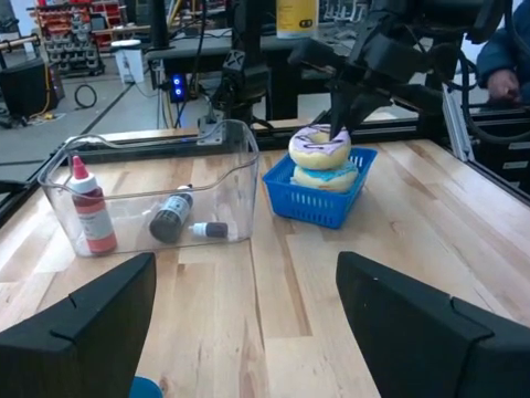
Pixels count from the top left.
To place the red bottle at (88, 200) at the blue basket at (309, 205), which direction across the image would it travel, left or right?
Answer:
right
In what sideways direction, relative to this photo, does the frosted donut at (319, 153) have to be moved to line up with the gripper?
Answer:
left
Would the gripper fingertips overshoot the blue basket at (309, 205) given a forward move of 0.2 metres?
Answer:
nope
